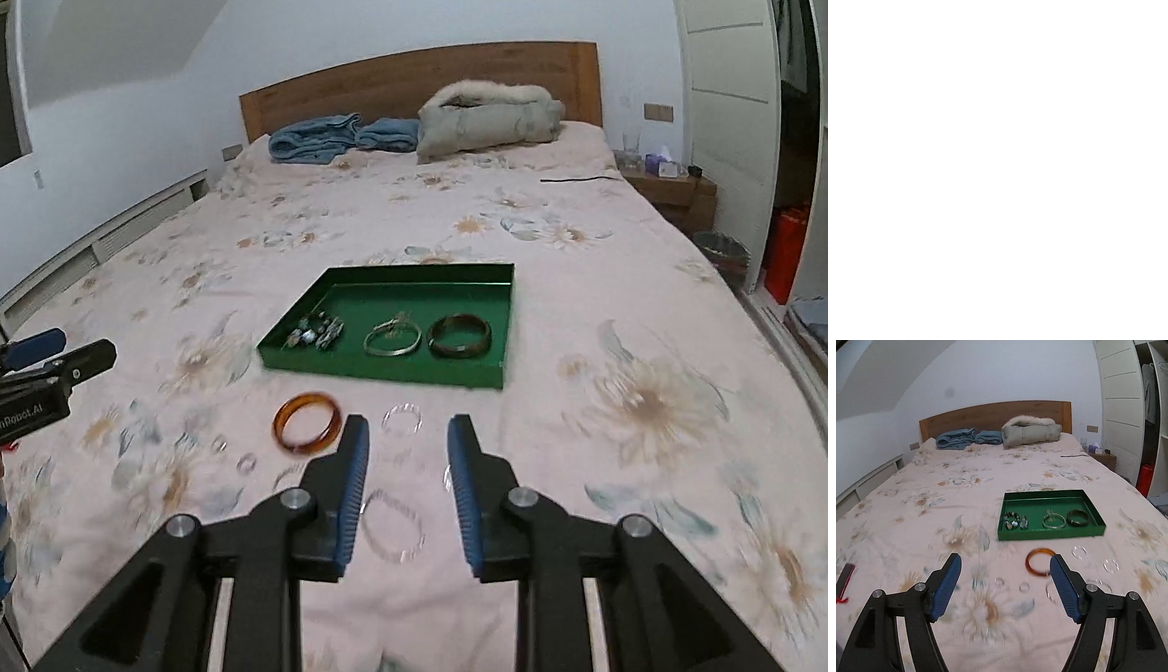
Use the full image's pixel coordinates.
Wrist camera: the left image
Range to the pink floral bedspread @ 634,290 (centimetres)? 48 cm
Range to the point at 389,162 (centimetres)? 140 cm
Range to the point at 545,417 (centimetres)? 34 cm
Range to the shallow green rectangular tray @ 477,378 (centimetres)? 38 cm
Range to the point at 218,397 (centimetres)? 43 cm
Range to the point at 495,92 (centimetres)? 121 cm
